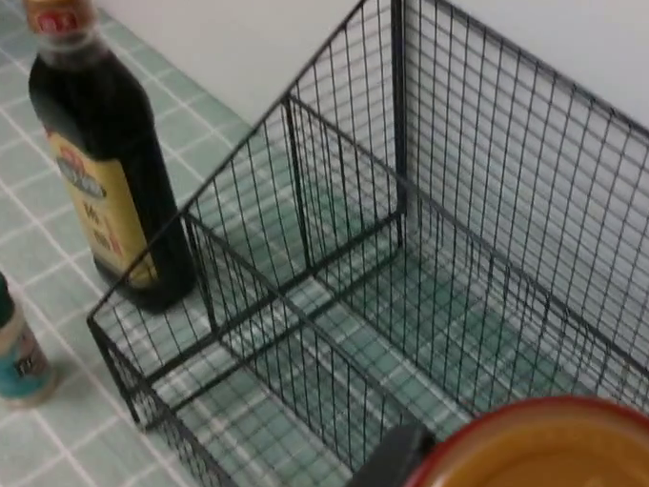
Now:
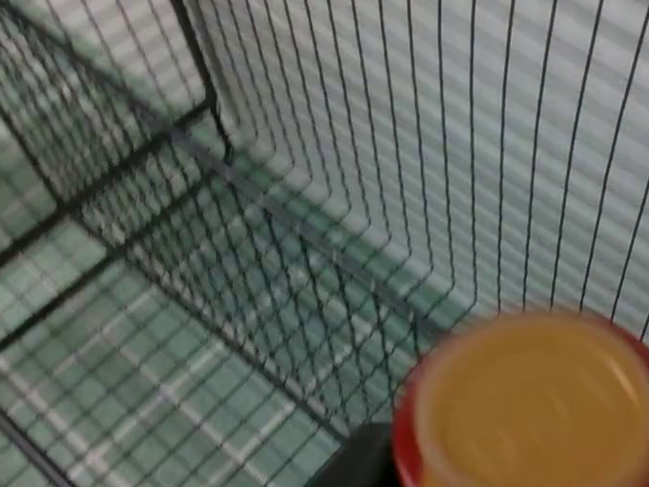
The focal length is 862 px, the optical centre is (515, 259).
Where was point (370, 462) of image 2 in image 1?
on the gripper
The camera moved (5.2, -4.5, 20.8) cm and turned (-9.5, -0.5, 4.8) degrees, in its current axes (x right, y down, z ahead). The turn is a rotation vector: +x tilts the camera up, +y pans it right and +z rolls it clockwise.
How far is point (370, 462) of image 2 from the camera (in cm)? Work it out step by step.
In image 1: it moves with the camera, so can't triangulate
Depth ≈ 10.0 cm
